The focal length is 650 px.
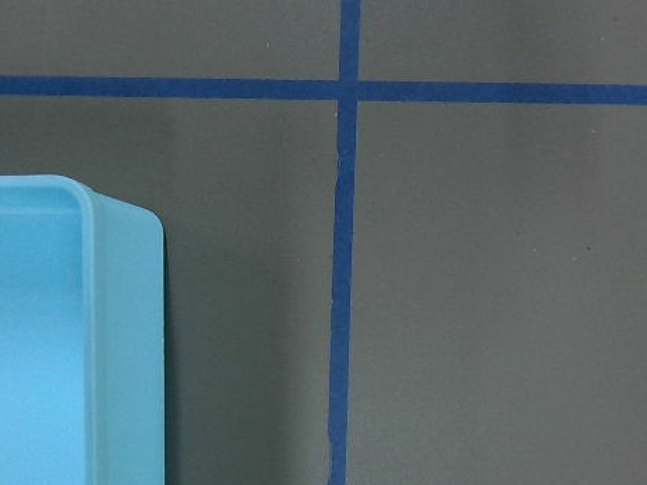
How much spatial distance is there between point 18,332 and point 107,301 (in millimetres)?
126

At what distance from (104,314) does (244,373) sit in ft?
0.35

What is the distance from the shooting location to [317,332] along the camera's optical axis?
34.7cm

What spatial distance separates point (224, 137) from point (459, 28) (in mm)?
136

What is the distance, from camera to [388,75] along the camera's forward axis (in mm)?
343

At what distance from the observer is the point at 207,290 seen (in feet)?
1.16

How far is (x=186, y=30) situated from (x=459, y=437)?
26.2 centimetres

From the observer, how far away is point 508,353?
1.111 feet

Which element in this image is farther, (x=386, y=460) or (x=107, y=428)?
(x=386, y=460)

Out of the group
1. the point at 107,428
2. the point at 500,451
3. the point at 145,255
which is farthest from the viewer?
the point at 500,451

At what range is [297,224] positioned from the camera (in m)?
0.35

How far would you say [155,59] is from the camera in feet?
1.16

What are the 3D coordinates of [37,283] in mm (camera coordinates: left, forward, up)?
(154, 358, -22)

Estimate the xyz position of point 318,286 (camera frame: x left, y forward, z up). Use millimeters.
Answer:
(3, 347, -23)

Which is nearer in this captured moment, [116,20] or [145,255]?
[145,255]

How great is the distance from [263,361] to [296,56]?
164 millimetres

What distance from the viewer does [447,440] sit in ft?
1.12

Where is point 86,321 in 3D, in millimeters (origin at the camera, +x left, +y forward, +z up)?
(90, 250, -30)

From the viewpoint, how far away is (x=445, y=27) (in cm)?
34.0

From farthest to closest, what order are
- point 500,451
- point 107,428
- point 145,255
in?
point 500,451 > point 145,255 > point 107,428

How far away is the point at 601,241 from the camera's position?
13.14 inches

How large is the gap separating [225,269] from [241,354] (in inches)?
1.85
